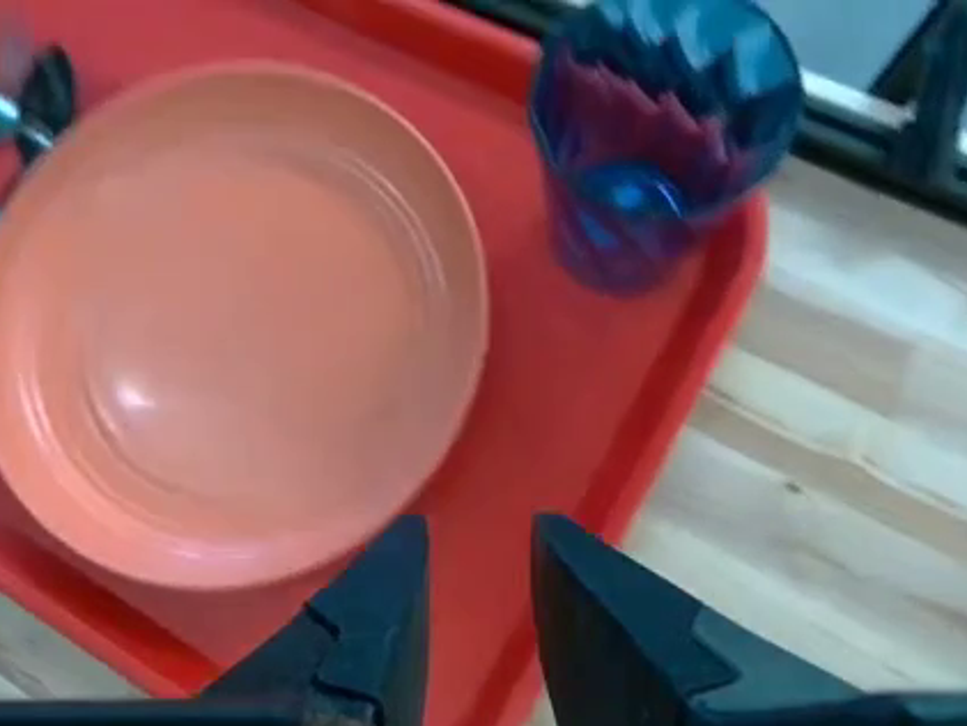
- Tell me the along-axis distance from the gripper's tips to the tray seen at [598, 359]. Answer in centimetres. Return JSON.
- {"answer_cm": 24.4}
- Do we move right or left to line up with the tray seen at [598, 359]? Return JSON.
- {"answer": "right"}
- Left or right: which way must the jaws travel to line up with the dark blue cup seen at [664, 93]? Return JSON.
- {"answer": "right"}
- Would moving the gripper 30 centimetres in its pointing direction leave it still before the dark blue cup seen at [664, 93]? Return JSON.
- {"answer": false}
